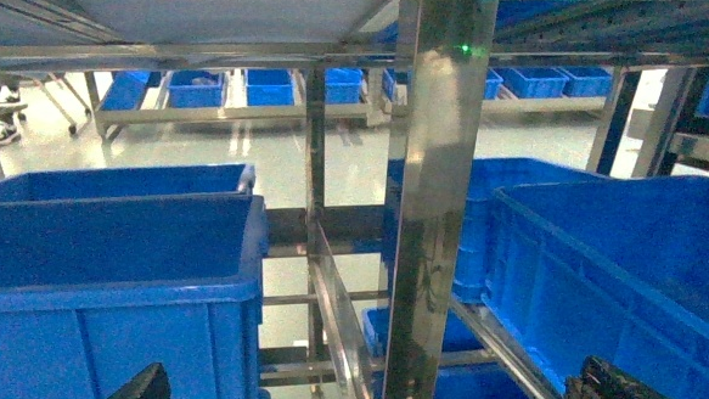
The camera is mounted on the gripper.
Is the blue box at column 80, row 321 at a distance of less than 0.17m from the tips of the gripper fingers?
Nope.
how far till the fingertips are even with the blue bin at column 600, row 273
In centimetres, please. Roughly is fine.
29cm forward.
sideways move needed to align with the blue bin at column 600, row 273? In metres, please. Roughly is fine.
Approximately 0.23m right.
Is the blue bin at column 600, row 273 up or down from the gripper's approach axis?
You'd move down.
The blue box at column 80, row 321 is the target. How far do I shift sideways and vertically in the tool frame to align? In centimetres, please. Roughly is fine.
Shift 20cm left and 16cm down.
